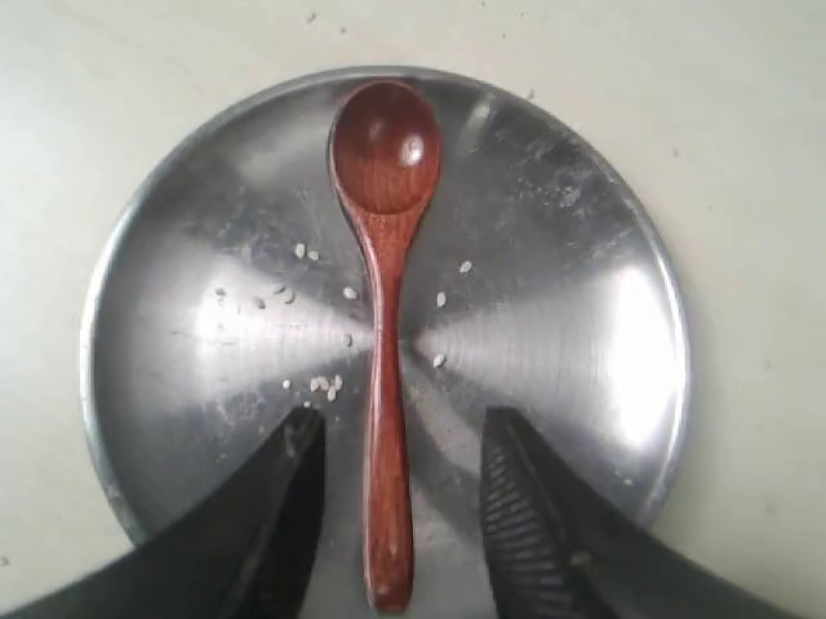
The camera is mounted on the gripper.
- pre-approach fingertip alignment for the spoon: Left by 7 mm and up by 39 mm
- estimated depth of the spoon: 214 mm
